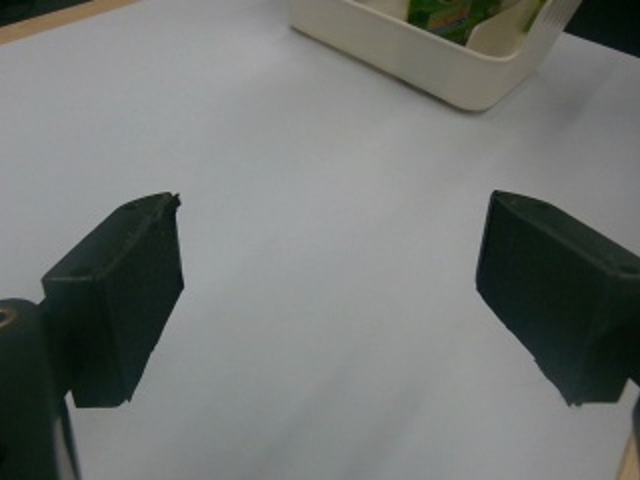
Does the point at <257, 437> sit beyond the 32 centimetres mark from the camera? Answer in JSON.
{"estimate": false}

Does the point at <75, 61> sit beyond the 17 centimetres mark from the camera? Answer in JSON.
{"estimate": true}

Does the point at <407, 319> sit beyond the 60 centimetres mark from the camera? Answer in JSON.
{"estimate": false}

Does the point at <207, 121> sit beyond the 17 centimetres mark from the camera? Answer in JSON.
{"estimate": true}

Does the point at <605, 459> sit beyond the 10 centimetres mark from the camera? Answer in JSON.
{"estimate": true}

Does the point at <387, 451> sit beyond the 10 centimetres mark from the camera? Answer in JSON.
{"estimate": true}

